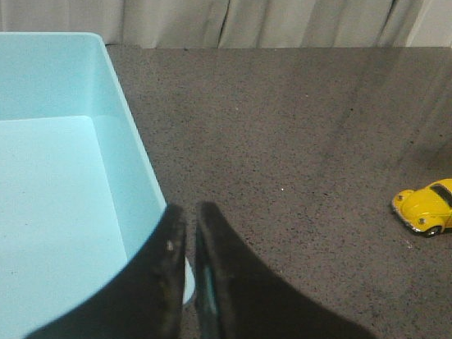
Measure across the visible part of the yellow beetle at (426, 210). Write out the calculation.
True span ≈ 4.7 cm
Opposite edges: (420, 189), (433, 234)
Apparent span = √((433 - 420)² + (234 - 189)²) = 47 px
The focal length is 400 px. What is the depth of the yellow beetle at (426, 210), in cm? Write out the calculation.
Depth = focal length × true span / apparent span = 400 × 4.7 / 47 = 40.0 cm
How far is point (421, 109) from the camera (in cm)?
63.2
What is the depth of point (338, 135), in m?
0.54
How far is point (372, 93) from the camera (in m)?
0.65
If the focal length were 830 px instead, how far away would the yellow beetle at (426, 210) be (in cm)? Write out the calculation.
Depth = focal length × true span / apparent span = 830 × 4.7 / 47 = 83.0 cm
